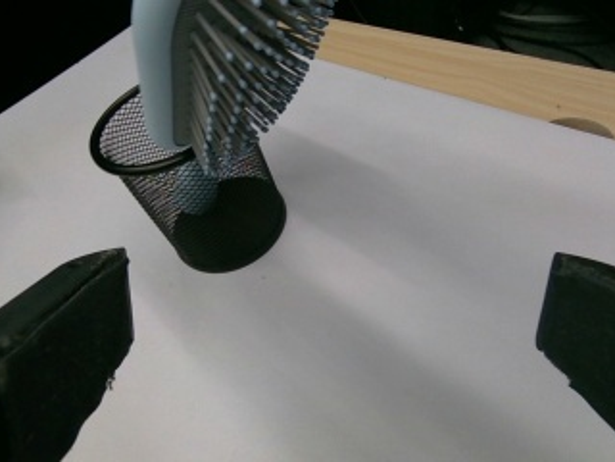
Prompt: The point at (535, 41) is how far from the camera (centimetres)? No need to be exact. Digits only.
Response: 144

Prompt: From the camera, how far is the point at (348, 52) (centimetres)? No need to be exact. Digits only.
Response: 44

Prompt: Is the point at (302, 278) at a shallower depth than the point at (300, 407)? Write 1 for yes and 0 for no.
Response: 0

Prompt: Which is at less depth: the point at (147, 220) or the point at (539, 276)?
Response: point at (539, 276)

